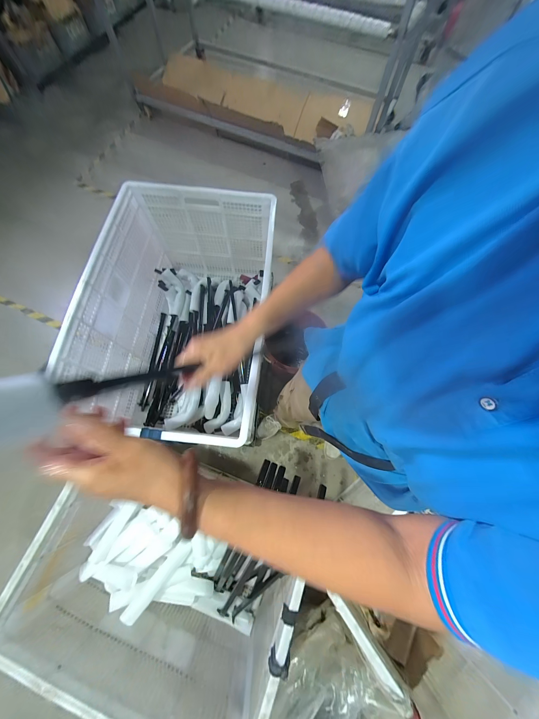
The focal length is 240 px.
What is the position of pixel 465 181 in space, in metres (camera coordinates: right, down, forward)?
(0.131, -0.119, 0.162)

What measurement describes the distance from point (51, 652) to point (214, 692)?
0.522 m

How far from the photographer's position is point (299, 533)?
21.7 centimetres

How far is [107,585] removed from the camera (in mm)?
979

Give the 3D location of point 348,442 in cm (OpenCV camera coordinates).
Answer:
(13.7, 14.5, 42.4)

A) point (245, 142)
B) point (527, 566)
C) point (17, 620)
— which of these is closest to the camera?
point (527, 566)

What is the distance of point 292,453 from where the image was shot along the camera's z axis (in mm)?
1326

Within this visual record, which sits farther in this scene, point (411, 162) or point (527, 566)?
point (411, 162)

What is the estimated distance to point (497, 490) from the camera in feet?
0.585

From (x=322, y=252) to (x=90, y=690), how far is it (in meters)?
1.287

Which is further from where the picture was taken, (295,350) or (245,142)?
(245,142)

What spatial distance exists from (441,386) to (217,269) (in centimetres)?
165.2

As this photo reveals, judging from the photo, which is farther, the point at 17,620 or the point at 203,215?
the point at 203,215

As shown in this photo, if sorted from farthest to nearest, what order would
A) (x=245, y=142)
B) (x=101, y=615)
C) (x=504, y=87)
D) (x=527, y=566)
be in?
(x=245, y=142)
(x=101, y=615)
(x=527, y=566)
(x=504, y=87)

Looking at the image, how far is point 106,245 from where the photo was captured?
39.68 inches

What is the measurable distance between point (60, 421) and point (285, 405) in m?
0.659

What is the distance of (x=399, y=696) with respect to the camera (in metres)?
0.634

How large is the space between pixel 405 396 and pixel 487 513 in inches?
4.03

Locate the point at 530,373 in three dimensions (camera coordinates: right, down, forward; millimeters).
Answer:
(162, 9, 151)

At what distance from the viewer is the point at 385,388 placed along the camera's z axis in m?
0.261

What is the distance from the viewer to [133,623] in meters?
0.904

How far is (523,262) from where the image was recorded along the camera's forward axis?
14.6cm

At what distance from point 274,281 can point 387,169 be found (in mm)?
1459
